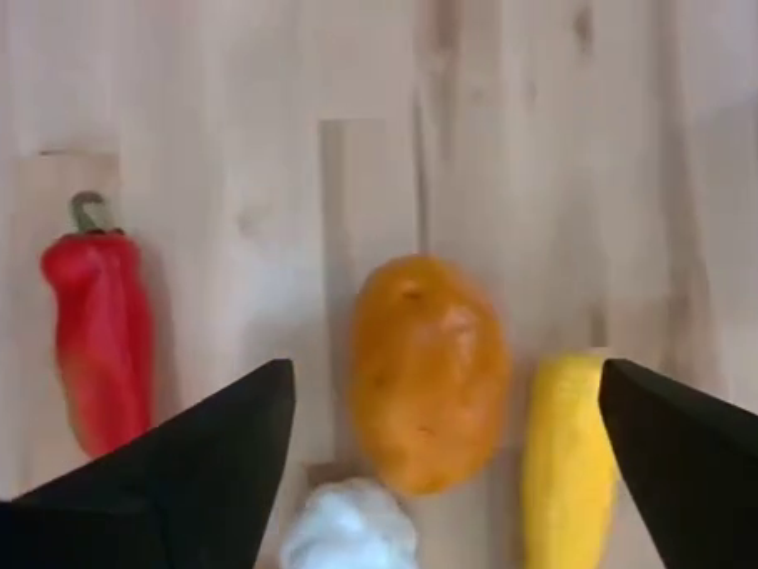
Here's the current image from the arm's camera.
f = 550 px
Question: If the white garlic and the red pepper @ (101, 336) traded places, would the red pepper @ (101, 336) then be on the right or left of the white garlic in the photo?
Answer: right

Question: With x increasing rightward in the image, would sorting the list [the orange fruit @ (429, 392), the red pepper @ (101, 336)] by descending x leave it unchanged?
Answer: yes

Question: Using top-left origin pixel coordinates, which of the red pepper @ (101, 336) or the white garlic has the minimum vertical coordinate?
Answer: the red pepper

